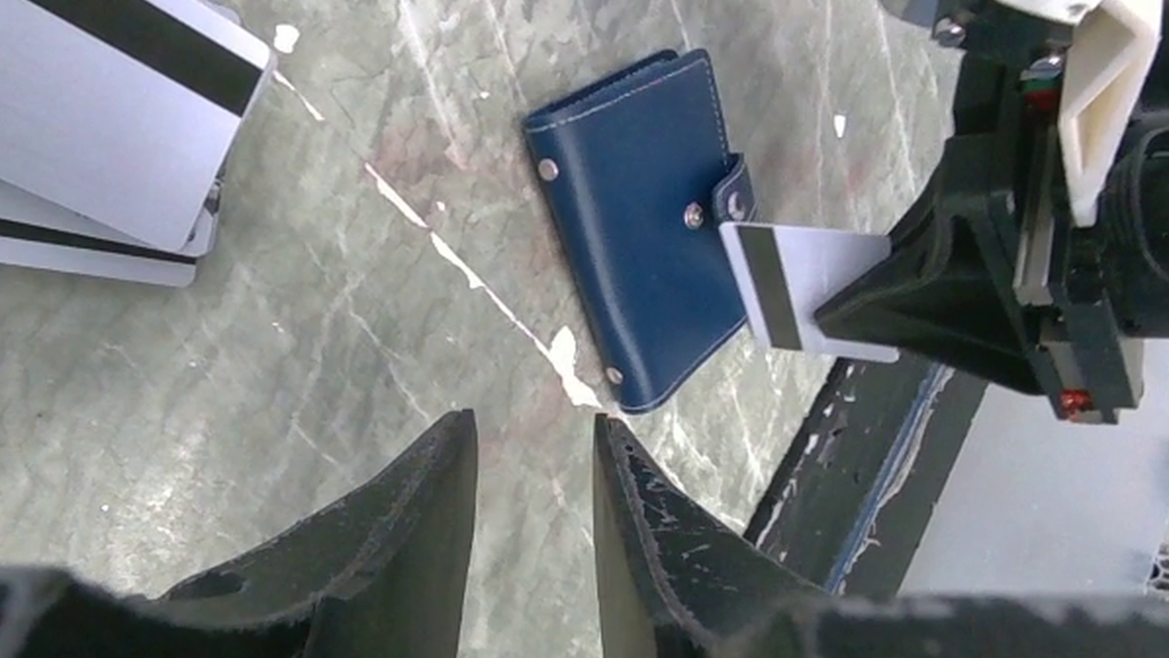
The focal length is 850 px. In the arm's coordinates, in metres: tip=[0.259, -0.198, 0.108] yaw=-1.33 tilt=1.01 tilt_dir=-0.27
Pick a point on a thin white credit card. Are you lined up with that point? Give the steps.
Thin white credit card: pixel (797, 265)
Spot straight below the gripper: (315, 380)
Offset right in the picture ≈ 0.152 m
Offset up in the picture ≈ 0.035 m
Picture right, in the arm's axes = (cos(yaw), sin(yaw)) = (cos(-1.33), sin(-1.33)) = (0.238, -0.971)
Picture up, in the arm's axes = (-sin(yaw), cos(yaw)) = (0.971, 0.238)
Move = offset right × picture right + offset up × picture up = 0.152 × (0.238, -0.971) + 0.035 × (0.971, 0.238) = (0.070, -0.139) m
New position = tip + move = (0.259, -0.198) + (0.070, -0.139) = (0.329, -0.337) m
Distance to move = √(0.070² + (-0.139)²) = 0.156 m
Lined up (within 0.02 m)? 0.156 ≥ 0.02, so no
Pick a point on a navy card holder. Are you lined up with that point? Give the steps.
Navy card holder: pixel (641, 171)
Spot straight below the gripper: (315, 380)
Offset right in the picture ≈ 0.102 m
Offset up in the picture ≈ 0.064 m
Picture right, in the arm's axes = (cos(yaw), sin(yaw)) = (cos(-1.33), sin(-1.33)) = (0.238, -0.971)
Picture up, in the arm's axes = (-sin(yaw), cos(yaw)) = (0.971, 0.238)
Move = offset right × picture right + offset up × picture up = 0.102 × (0.238, -0.971) + 0.064 × (0.971, 0.238) = (0.086, -0.084) m
New position = tip + move = (0.259, -0.198) + (0.086, -0.084) = (0.345, -0.282) m
Distance to move = √(0.086² + (-0.084)²) = 0.120 m
Lined up (within 0.02 m)? 0.120 ≥ 0.02, so no
